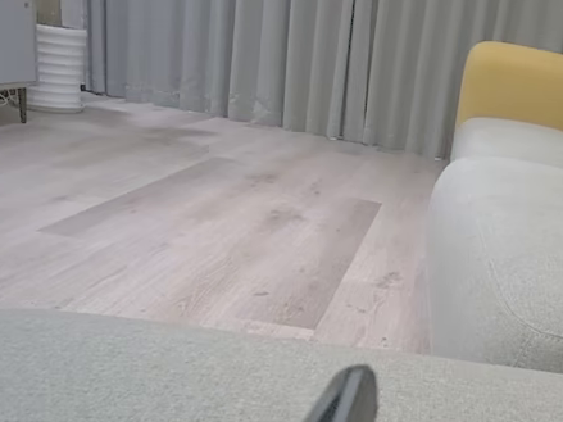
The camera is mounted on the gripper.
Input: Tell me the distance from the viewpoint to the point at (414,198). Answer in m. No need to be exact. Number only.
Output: 2.60
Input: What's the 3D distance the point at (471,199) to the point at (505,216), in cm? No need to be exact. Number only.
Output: 17
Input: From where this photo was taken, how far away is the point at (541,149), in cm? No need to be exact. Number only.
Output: 194
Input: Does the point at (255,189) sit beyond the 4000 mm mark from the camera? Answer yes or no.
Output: no
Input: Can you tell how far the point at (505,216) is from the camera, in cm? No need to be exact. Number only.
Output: 95
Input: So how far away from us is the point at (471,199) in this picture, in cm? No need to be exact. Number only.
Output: 112
